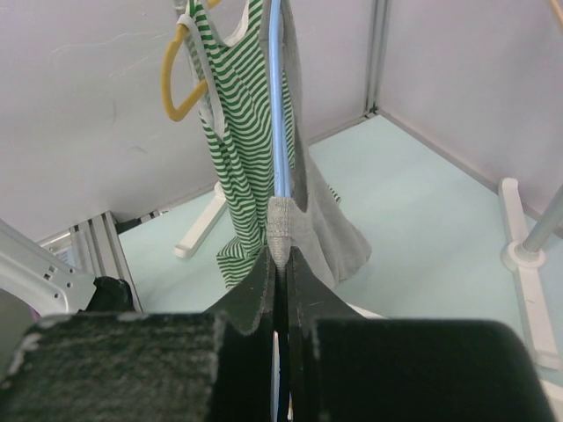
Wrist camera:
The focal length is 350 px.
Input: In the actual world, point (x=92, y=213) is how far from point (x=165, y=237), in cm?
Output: That's roughly 19.2 cm.
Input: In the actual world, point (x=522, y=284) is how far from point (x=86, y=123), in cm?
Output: That's roughly 80.2 cm.
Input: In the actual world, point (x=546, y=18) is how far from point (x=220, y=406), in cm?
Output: That's roughly 70.6 cm.
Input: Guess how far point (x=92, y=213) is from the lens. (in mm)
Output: Its depth is about 748 mm.
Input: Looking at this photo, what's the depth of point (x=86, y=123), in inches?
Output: 24.7 in or so.
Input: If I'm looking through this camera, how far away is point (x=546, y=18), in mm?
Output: 519 mm.
